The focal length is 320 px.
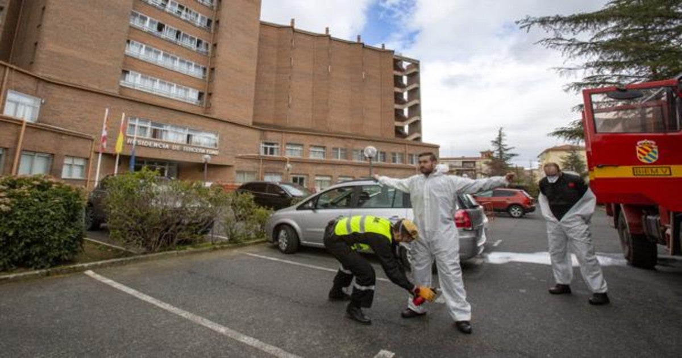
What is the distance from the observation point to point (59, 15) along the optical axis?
2339 centimetres

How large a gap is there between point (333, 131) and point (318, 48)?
12.1 meters

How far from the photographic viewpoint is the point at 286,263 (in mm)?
6133

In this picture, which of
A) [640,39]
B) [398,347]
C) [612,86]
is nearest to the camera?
[398,347]

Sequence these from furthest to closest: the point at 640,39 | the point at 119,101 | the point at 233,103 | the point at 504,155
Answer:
1. the point at 504,155
2. the point at 233,103
3. the point at 119,101
4. the point at 640,39

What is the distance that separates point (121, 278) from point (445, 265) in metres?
4.81

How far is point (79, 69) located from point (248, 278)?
2794 cm

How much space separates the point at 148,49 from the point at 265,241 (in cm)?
2925

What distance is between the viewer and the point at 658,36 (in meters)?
11.6

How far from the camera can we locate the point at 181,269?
5523 millimetres

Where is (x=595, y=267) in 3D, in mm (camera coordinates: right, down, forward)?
(3320, 1154, 4148)

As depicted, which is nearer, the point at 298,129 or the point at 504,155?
the point at 298,129

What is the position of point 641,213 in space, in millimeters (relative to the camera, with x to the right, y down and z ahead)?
(5025, 585, 5316)

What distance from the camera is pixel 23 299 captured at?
391 centimetres

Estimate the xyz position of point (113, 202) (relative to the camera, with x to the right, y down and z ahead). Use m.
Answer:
(-4.30, 0.44, 6.01)

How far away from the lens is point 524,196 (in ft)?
58.1

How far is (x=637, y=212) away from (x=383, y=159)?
37774 mm

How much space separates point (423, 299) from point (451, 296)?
342 millimetres

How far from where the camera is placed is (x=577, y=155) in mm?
59438

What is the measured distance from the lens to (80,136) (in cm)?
2109

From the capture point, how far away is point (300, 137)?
122ft

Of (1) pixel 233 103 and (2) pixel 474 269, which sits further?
(1) pixel 233 103

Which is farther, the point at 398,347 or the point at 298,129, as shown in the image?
the point at 298,129
